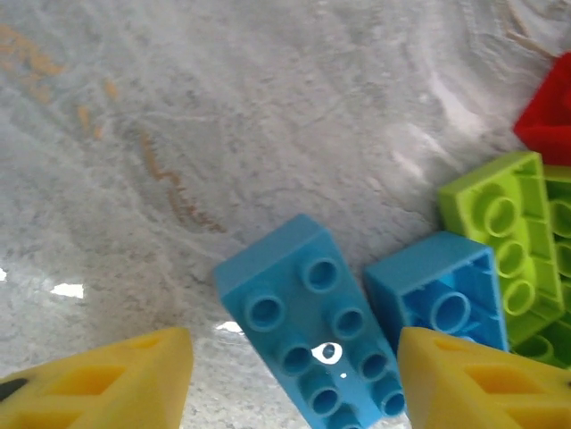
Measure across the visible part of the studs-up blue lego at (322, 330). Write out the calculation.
Physical size ≈ 3.1 cm
Opposite edges: (268, 365), (366, 303)
Apparent size = √((366 - 268)² + (365 - 303)²) = 116 px
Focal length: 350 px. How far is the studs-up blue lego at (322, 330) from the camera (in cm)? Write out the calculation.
Depth = focal length · physical size / apparent size = 350 · 3.1 / 116 = 9.4 cm
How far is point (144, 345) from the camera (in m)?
0.079
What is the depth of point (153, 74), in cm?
8.6
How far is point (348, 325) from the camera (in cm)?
9.4
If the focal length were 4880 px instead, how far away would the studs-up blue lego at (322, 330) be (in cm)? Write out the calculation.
Depth = focal length · physical size / apparent size = 4880 · 3.1 / 116 = 130.4 cm
